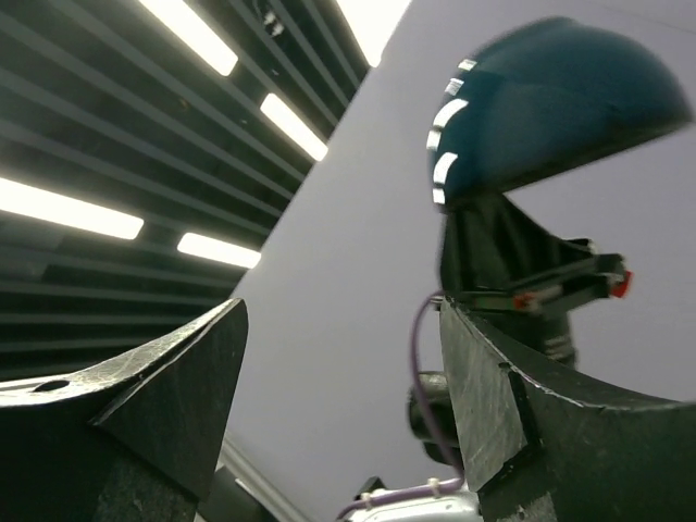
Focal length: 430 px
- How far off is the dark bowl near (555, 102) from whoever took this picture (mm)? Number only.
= 173
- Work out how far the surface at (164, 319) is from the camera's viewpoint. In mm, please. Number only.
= 3015
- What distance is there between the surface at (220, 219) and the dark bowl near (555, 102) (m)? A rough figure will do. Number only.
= 3.01
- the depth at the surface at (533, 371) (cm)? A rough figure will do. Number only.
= 8
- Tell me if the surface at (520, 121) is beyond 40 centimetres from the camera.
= no
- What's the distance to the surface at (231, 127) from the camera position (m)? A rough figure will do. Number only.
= 2.66
